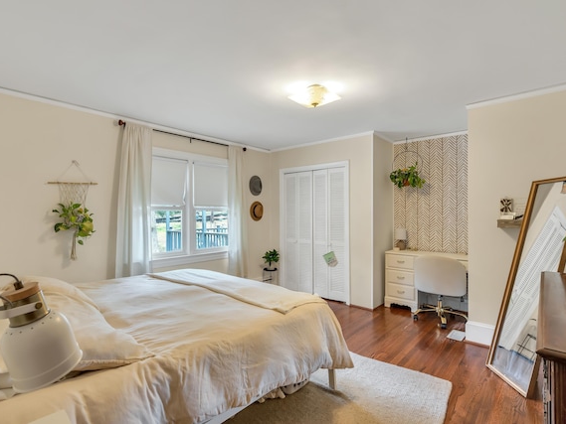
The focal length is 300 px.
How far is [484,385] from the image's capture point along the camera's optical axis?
2387 millimetres

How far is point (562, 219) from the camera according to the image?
8.02 feet

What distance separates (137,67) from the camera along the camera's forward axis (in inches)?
88.3

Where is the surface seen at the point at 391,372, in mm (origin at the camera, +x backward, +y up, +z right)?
(-2565, -1363, 912)

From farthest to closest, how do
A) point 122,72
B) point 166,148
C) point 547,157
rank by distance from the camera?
1. point 166,148
2. point 547,157
3. point 122,72

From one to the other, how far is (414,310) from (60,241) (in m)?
4.26

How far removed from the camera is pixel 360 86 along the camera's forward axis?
2673 mm

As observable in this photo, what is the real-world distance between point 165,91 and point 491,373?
3.75m

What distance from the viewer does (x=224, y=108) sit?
3166mm

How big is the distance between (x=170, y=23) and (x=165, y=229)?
2685 mm

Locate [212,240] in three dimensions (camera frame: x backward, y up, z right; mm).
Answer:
(-4463, -433, -1067)

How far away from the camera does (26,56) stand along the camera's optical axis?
2.07 m

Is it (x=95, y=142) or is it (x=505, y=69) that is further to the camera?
(x=95, y=142)

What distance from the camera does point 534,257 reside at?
2.52m

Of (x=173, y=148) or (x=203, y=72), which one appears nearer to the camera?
(x=203, y=72)

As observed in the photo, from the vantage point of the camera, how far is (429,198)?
14.6 feet

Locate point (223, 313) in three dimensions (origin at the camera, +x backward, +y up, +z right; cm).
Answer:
(-192, -65, -39)

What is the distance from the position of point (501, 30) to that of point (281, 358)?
2.38 m

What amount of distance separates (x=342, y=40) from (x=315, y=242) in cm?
327

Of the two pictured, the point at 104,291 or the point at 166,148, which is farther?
the point at 166,148

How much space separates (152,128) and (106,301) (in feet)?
7.46

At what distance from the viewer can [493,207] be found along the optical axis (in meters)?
3.02

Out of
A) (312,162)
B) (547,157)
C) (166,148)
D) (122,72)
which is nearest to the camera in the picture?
(122,72)
